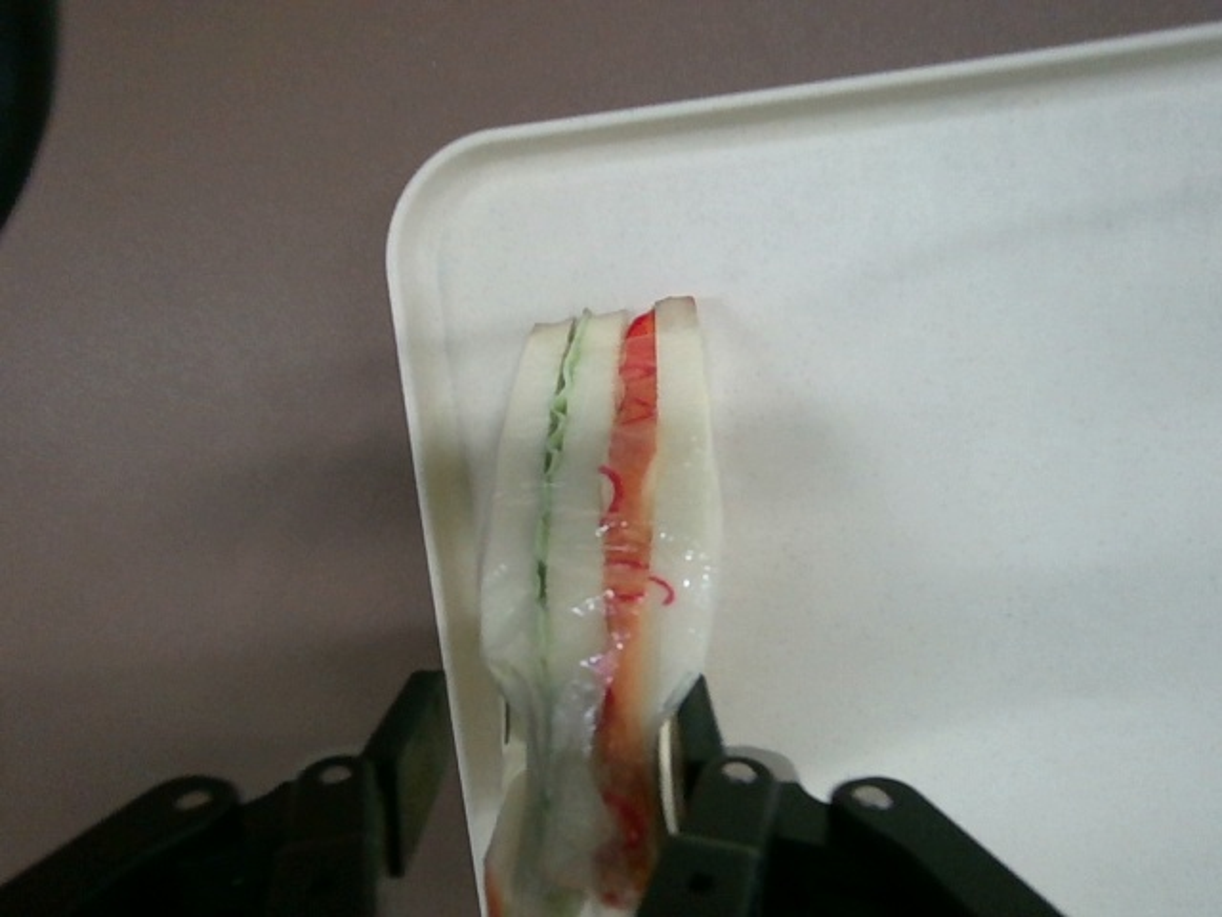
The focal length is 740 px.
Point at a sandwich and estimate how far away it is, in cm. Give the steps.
Location: (602, 575)
Edges: (480, 599), (710, 616)
Size in the image = √((710 − 480)² + (616 − 599)²) = 231 px
Real size ≈ 4.7 cm
Depth = focal length × real size ÷ size in the image = 740 × 4.7 ÷ 231 = 15.1 cm
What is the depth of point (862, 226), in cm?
19.5
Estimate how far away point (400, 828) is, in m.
0.12
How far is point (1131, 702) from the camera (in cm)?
20.7
